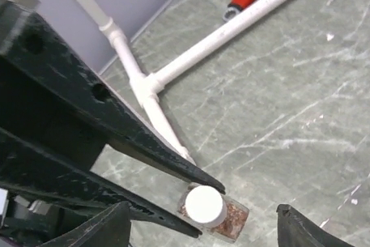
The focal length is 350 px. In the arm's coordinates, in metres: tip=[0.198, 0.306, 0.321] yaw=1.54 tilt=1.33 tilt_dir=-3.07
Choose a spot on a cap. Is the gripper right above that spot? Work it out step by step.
Cap: at (203, 204)
Spot straight below the gripper: (200, 209)
Error right in the picture: about 0.004 m
Error up in the picture: about 0.000 m
Picture right, in the arm's axes = (cos(yaw), sin(yaw)) = (cos(1.54), sin(1.54)) = (0.031, 1.000)
Picture up, in the arm's axes = (-sin(yaw), cos(yaw)) = (-1.000, 0.031)
Move = error right * picture right + error up * picture up = 0.004 * (0.031, 1.000) + 0.000 * (-1.000, 0.031) = (0.000, 0.004) m
Target = tip + move = (0.198, 0.306) + (0.000, 0.004) = (0.198, 0.310) m
Length of the move = sqrt(0.000^2 + 0.004^2) = 0.004 m
Lined up (within 0.02 m)? 0.004 < 0.02, so yes
